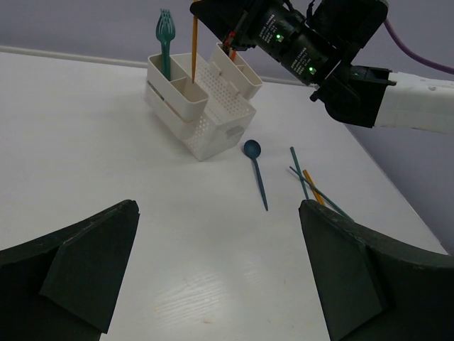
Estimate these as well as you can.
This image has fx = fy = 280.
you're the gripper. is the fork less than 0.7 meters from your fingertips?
yes

